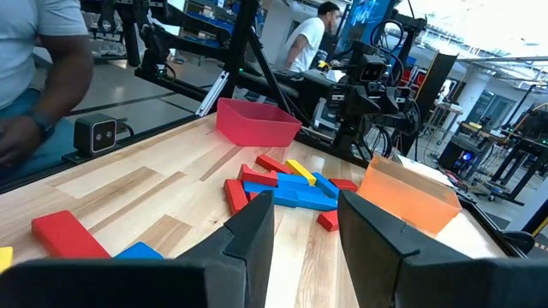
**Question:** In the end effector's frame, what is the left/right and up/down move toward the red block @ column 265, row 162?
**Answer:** left 38 mm / down 145 mm

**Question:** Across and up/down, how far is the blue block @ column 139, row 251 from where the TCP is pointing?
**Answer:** left 136 mm / down 112 mm

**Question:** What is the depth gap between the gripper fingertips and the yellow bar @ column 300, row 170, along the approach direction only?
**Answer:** ~415 mm

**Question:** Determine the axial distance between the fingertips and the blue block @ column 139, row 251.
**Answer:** ~105 mm

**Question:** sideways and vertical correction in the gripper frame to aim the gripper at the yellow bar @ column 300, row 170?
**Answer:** right 30 mm / down 167 mm

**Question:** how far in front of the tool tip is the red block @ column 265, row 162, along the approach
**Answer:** ~405 mm

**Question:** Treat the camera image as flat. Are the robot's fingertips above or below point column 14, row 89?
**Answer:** below

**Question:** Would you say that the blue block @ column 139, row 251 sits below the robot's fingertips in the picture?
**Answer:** yes

